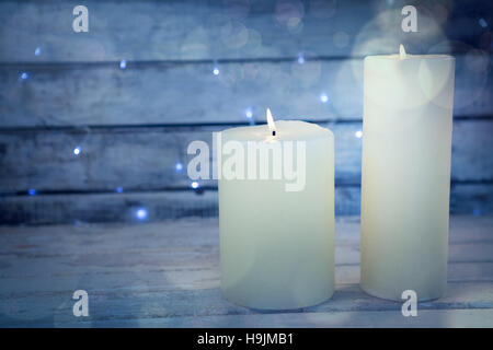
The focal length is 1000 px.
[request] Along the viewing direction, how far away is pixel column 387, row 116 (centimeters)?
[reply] About 79.3 cm.
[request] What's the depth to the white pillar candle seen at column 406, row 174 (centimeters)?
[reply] I'd say 79.2 cm.
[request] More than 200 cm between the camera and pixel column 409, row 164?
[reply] no
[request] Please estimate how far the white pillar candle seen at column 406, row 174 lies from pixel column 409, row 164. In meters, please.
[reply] That's roughly 0.008 m.
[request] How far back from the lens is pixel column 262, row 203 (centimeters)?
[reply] 78.3 cm from the camera.
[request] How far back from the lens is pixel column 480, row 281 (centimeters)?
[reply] Somewhere near 85.1 cm.
